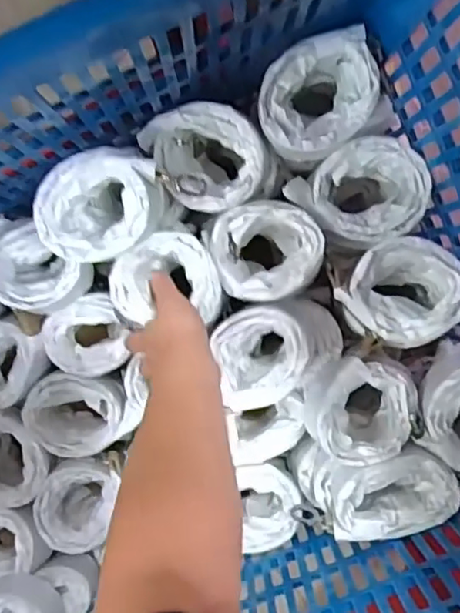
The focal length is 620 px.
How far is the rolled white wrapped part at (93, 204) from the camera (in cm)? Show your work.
Edges: (33, 207), (170, 207)
True span ≈ 12.2 cm
Span in the image = 170 - 33 = 137 px
Distance = focal length · true span / span in the image = 620 · 12.2 / 137 = 55.2 cm
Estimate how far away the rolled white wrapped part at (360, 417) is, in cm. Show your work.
Edges: (303, 410), (418, 410)
True span ≈ 11.2 cm
Span in the image = 418 - 303 = 115 px
Distance = focal length · true span / span in the image = 620 · 11.2 / 115 = 60.4 cm
